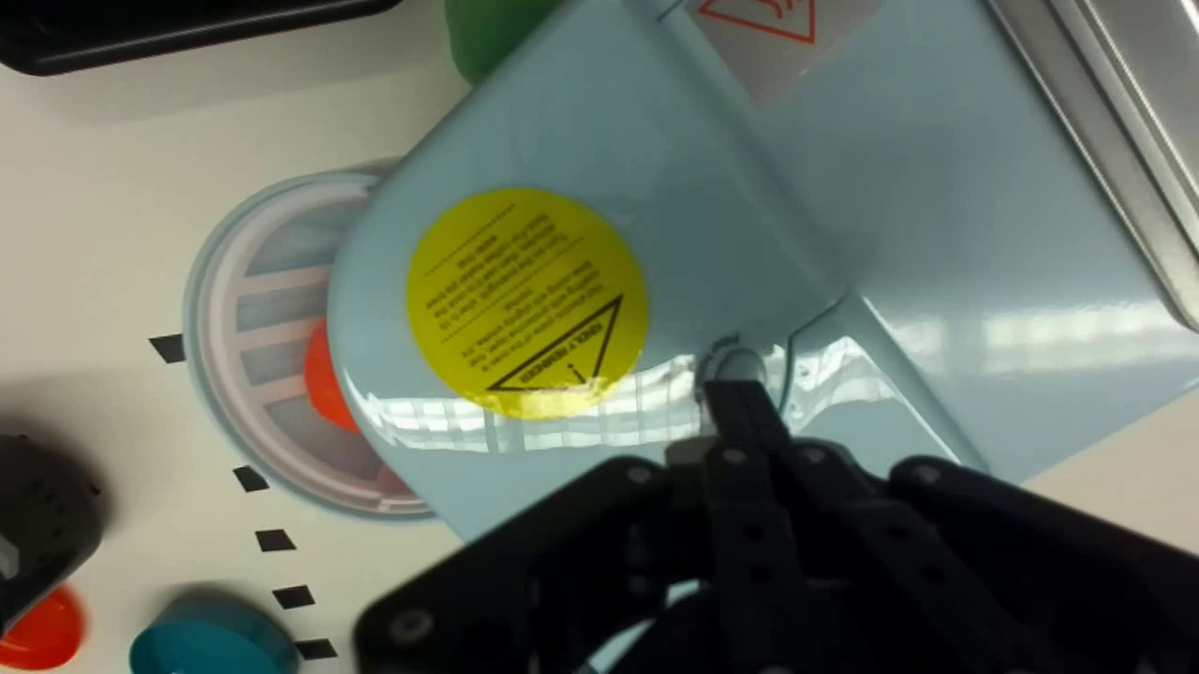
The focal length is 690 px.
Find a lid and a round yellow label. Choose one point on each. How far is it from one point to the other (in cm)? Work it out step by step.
Lid: pixel (259, 272), depth ≈ 21.2 cm
Round yellow label: pixel (526, 284), depth ≈ 17.8 cm
Gap across the image ≈ 8.6 cm
Depth gap = 21.2 - 17.8 = 3.4 cm
Straight-line distance = √(gap across the image² + depth gap²) = √(8.6² + 3.4²) = 9.2 cm
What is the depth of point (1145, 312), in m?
0.173
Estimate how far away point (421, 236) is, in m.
0.176
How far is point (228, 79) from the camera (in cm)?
37.2
